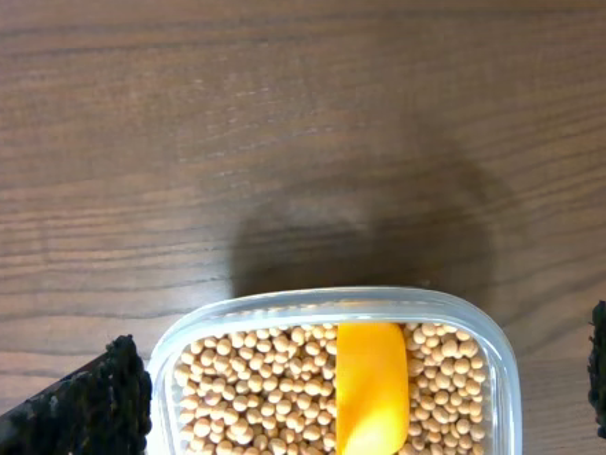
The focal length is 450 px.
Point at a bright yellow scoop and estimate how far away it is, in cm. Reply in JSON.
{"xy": [373, 359], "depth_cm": 18.8}
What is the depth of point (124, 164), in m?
0.246
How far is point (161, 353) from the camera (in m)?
0.186
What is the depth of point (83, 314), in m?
0.261
